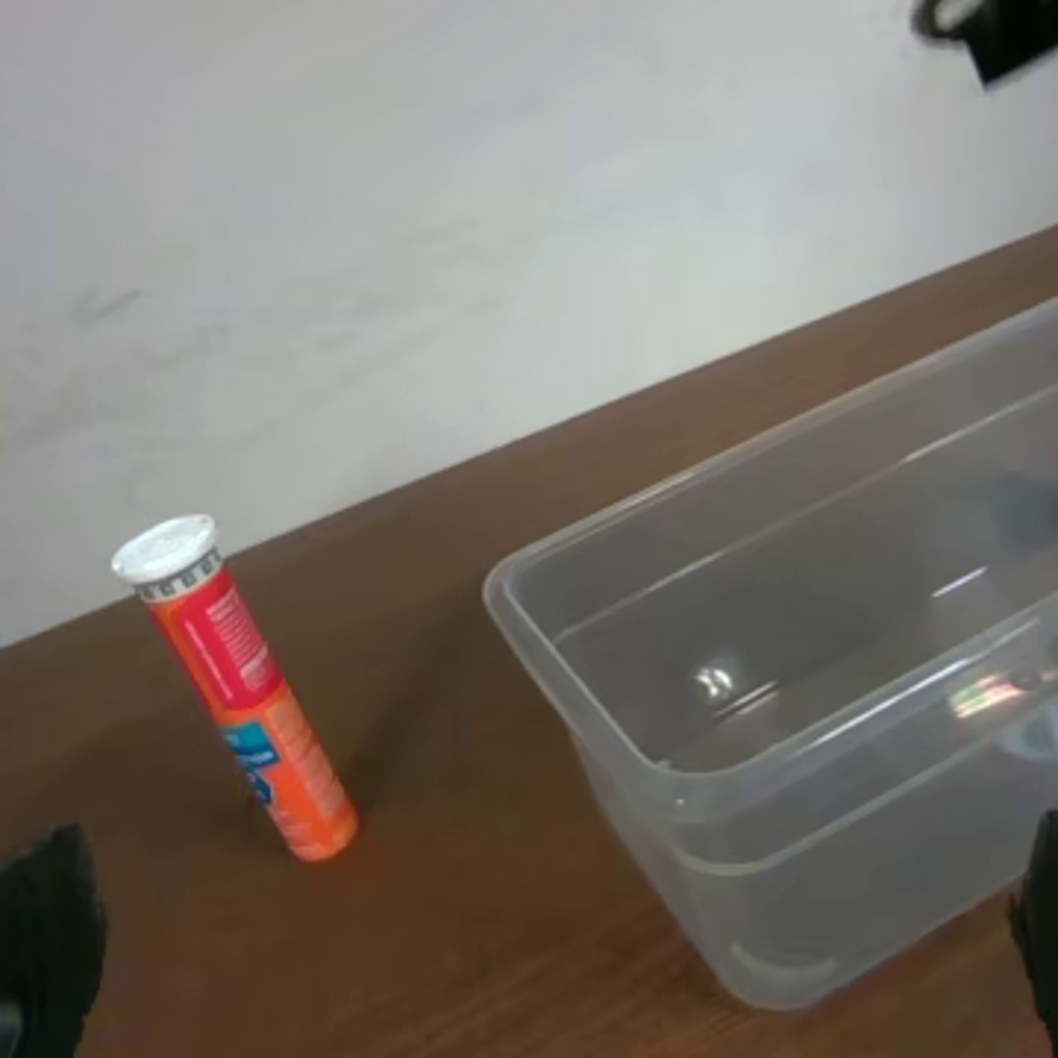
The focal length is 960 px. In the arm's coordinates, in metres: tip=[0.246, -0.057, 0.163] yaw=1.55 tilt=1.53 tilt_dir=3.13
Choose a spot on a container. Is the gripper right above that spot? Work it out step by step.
Container: at (877, 645)
Where the gripper would land: below the image
Gap right in the image ≈ 0.078 m
Gap up in the image ≈ 0.236 m
Image right, in the arm's axes = (cos(yaw), sin(yaw)) = (cos(1.55), sin(1.55)) = (0.021, 1.000)
Image up, in the arm's axes = (-sin(yaw), cos(yaw)) = (-1.000, 0.021)
Move = gap right · image right + gap up · image up = 0.078 · (0.021, 1.000) + 0.236 · (-1.000, 0.021) = (-0.234, 0.083) m
Goal = tip + move = (0.246, -0.057) + (-0.234, 0.083) = (0.012, 0.026) m
Length of the move = √((-0.234)² + 0.083²) = 0.248 m
Lined up (within 0.02 m)? 0.248 ≥ 0.02, so no
